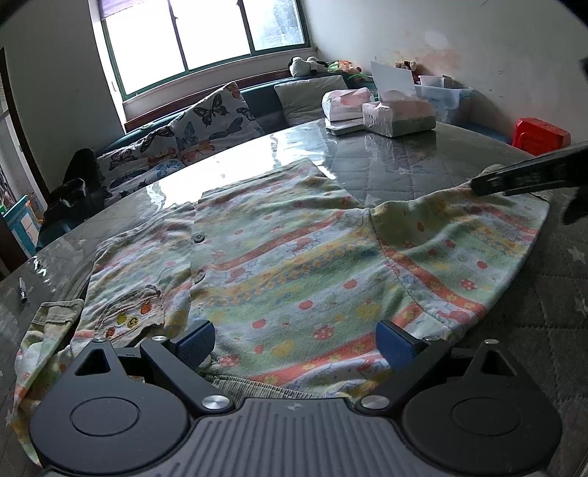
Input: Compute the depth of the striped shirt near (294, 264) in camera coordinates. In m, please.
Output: Maybe 0.218 metres.
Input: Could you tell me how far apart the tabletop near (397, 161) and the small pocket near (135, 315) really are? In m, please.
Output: Roughly 0.363 metres in a straight line.
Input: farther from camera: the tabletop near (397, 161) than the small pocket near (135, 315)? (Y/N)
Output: Y
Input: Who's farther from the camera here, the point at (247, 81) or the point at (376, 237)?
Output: the point at (247, 81)
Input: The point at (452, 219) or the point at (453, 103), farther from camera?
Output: The point at (453, 103) is further.
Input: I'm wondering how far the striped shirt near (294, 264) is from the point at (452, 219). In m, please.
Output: Estimated: 0.154 metres.
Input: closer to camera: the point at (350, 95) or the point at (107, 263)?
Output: Looks like the point at (107, 263).
